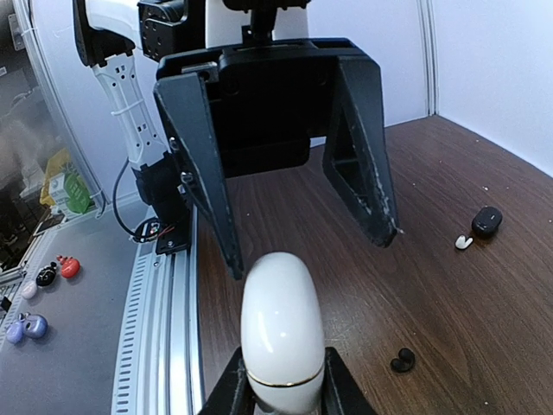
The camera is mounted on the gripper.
Not the pixel distance, the real one: how far is the spot at pixel <412, 142> from the spot at pixel <61, 282>?
A. 43.7 cm
B. 85.3 cm
B.
Not the pixel distance, the real one: how far is the spot at pixel <479, 98> from the spot at pixel <96, 396>?
A. 144.9 cm
B. 96.7 cm
B.
Not the pixel distance, the real one: how far is the spot at pixel <435, 46> from the spot at pixel <482, 106>?
A. 23.4 cm
B. 15.6 cm
A.
Determine the additional camera distance of the spot at pixel <479, 98> over the spot at pixel <96, 396>.
A. 31.7 cm
B. 6.0 cm
C. 18.2 cm
D. 10.4 cm
A.
I'd like to know which is nearer the camera: the spot at pixel <412, 142> or the spot at pixel <489, 316>.
A. the spot at pixel <412, 142>
B. the spot at pixel <489, 316>
B.
What's the range from the camera to the spot at pixel <61, 282>?
A. 100.8 cm
B. 48.4 cm
B.
For this image, determine the depth of the spot at pixel <482, 106>.
A. 59.4 cm
B. 325.8 cm
C. 184.7 cm
D. 104.7 cm
A.
